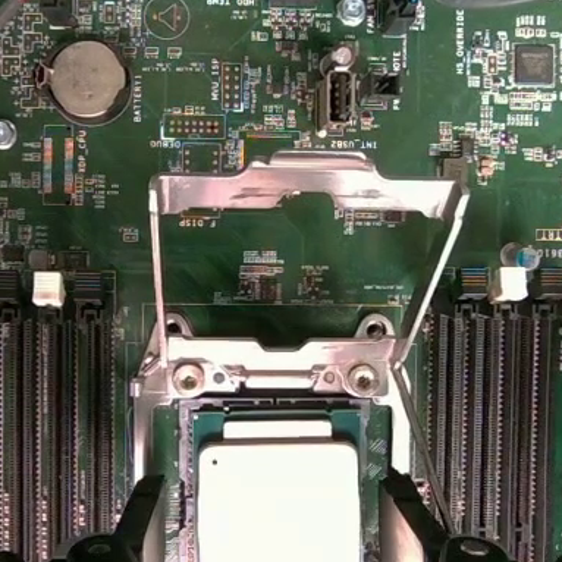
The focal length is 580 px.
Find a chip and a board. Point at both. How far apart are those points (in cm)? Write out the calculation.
Chip: pixel (533, 60), depth: about 15.9 cm
Board: pixel (487, 104), depth: about 16.0 cm
Gap across the image: about 1.7 cm
Depth gap = 16.0 - 15.9 = 0.1 cm
Total distance = sqrt(gap across the image^2 + depth gap^2) = sqrt(1.7^2 + 0.1^2) = 1.7 cm
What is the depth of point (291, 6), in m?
0.16
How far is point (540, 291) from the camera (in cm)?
14.5
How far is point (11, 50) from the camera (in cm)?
15.5
